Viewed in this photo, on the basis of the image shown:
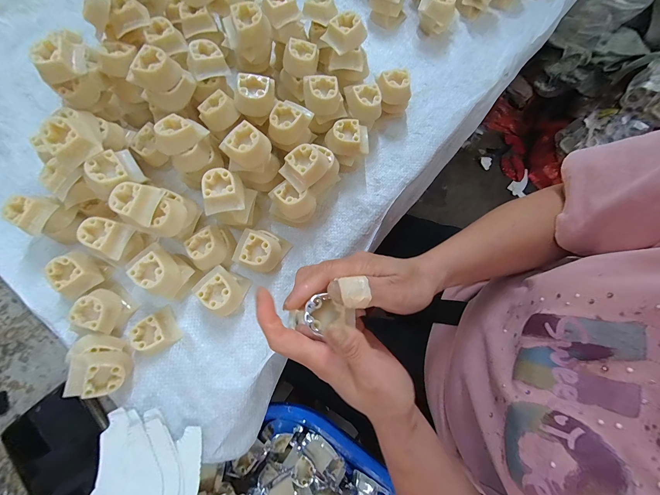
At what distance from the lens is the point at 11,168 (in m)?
0.334

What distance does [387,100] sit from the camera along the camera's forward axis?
328 mm

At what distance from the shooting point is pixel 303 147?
27.7cm

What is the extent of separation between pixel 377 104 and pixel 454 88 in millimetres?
135

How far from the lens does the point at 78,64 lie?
26.2cm

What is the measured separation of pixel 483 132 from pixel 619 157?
110.1 cm

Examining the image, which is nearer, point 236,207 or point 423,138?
point 236,207

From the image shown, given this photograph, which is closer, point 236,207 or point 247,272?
point 236,207

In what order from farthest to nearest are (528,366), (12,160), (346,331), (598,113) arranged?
(598,113) > (12,160) > (528,366) > (346,331)

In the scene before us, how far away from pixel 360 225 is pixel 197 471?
0.941ft

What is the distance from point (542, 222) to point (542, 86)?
118.5 centimetres

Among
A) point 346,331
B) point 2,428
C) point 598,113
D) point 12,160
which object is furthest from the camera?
point 598,113

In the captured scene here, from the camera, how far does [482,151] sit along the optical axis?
115.7 centimetres

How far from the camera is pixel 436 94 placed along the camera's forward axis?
14.55 inches

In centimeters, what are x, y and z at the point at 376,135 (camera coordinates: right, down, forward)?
(5.9, -14.1, 35.3)

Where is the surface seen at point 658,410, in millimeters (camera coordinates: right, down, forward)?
(186, 92, 158)

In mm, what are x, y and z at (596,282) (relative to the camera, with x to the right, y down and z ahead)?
(193, 25, 203)

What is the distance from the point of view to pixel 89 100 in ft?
0.952

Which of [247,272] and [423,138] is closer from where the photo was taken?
[247,272]

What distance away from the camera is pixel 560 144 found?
40.02 inches

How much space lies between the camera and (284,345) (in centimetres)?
19.0

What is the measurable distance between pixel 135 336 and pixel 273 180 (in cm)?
21.0

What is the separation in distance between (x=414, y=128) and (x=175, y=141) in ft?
0.903
